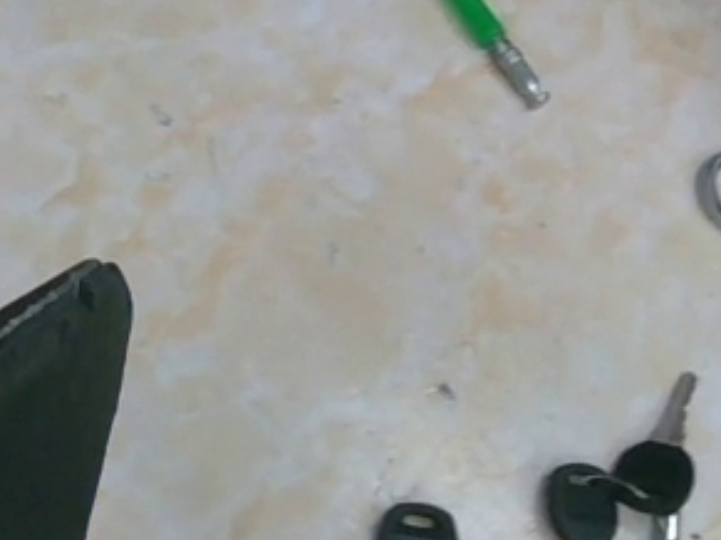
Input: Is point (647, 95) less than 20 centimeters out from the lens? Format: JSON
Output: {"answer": false}
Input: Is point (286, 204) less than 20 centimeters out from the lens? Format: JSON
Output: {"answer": false}
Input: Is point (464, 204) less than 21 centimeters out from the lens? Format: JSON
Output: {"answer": false}
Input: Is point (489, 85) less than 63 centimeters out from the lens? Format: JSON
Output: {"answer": true}
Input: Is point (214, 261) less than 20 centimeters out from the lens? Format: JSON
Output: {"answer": false}
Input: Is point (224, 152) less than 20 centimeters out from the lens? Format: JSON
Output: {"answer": false}
